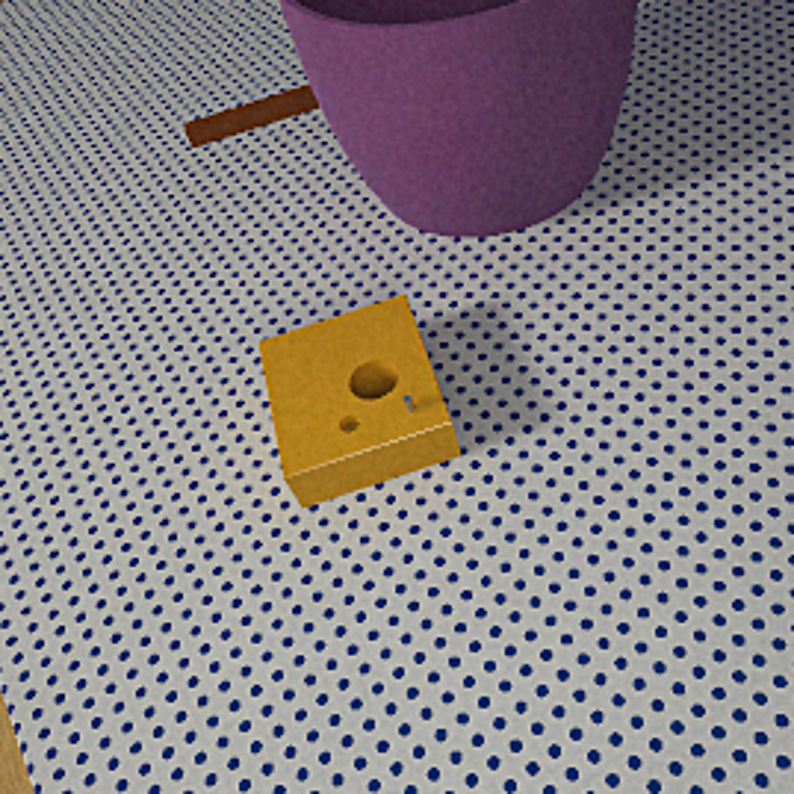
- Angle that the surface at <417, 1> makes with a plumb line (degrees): 7 deg
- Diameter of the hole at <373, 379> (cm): 2.5 cm
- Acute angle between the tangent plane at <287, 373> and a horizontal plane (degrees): 0 deg
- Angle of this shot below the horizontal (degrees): 49 deg
